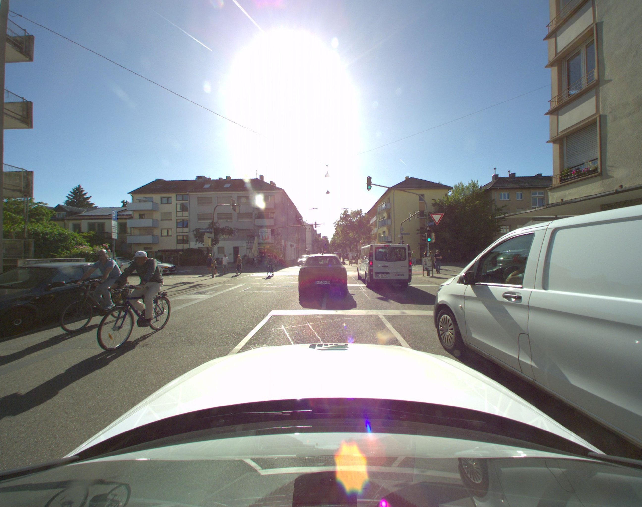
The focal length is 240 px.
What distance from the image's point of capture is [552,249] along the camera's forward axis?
2180mm

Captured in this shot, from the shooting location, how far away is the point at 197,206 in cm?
4086

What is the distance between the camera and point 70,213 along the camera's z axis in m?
42.4

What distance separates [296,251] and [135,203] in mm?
30895

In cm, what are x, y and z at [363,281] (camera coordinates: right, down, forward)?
(209, 158, 1316)

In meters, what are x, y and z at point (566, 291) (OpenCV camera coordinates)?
(1.99, 0.32, 1.99)

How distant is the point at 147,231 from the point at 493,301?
5037cm

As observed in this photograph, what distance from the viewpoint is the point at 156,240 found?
40661 mm

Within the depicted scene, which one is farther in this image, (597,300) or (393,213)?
(393,213)

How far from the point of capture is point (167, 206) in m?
41.0

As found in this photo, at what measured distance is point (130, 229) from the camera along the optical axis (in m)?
41.1

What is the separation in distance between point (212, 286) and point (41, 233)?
285 inches

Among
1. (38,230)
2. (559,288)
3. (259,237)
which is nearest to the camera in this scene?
(559,288)

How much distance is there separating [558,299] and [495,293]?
2.48 ft

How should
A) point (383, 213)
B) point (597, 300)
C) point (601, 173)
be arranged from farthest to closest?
point (383, 213)
point (601, 173)
point (597, 300)

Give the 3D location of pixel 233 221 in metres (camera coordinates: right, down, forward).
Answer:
(-15.54, -5.04, 40.65)

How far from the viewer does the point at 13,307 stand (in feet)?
16.3

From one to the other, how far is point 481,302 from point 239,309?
599cm

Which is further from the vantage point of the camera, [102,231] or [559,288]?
[102,231]

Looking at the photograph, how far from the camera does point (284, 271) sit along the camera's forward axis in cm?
2150

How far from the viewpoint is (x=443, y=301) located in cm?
386

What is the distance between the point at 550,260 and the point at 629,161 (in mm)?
7945

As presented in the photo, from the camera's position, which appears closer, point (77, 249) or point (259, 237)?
point (77, 249)
